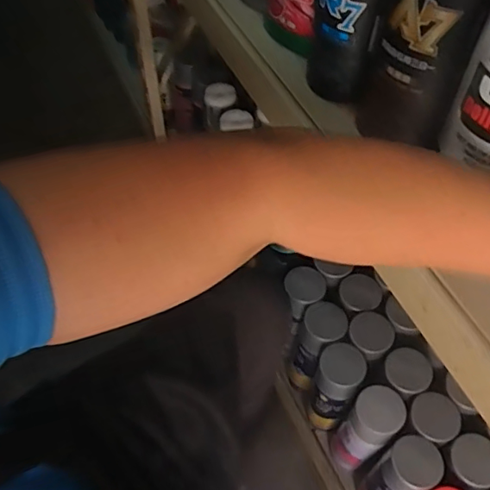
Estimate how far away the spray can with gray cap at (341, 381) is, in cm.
76.5
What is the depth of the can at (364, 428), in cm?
73.8
